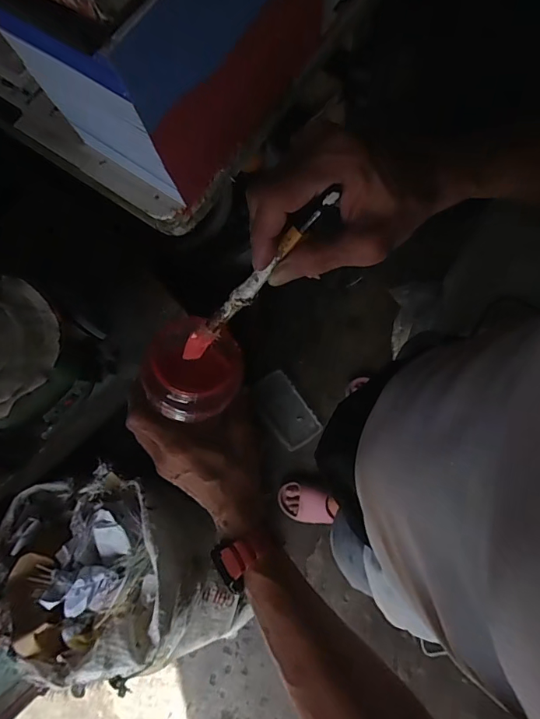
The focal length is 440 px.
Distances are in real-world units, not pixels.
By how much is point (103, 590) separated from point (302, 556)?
28.66 inches

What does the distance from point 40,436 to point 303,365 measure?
0.905 metres

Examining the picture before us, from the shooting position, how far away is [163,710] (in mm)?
1394

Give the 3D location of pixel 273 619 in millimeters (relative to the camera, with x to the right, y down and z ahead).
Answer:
(4, 198, 353)

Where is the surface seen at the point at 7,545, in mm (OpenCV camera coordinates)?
(-492, 348, 881)

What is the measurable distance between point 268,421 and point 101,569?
707 mm

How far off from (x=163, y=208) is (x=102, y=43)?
10.89 inches

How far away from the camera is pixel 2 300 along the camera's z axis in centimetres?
61.9

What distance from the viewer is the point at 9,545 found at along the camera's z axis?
2.881 feet

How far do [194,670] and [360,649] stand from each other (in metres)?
1.263

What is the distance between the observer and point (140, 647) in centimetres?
78.3

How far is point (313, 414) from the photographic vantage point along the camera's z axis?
4.775 ft

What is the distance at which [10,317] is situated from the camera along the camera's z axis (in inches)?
24.13

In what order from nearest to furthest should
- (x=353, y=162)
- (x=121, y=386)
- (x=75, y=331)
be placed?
1. (x=353, y=162)
2. (x=75, y=331)
3. (x=121, y=386)

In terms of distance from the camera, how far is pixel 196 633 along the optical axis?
1066mm

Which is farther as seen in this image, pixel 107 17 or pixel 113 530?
pixel 113 530

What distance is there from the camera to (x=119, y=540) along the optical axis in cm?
85.2

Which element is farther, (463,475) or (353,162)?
(463,475)

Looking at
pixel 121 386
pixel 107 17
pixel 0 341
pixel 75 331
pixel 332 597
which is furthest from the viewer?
pixel 332 597

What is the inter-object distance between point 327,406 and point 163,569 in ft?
2.892

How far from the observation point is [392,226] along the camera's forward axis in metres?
0.242

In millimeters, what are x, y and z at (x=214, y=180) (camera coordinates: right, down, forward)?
(-83, -275, 654)
